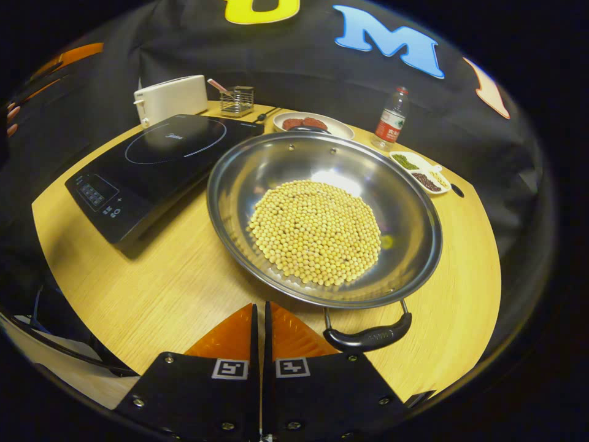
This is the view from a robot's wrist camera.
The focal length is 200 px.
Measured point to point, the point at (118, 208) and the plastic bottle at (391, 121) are five hundred eighty millimetres apart.
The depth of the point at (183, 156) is two hundred thirty-six millimetres.
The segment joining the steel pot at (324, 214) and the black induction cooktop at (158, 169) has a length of two hundred thirty-five millimetres.
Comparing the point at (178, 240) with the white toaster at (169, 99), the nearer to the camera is the point at (178, 240).
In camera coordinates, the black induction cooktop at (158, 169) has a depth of two hundred nine millimetres.
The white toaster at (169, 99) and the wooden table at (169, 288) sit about five hundred thirteen millimetres from each other.
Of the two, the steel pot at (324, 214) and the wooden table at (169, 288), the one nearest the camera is the wooden table.
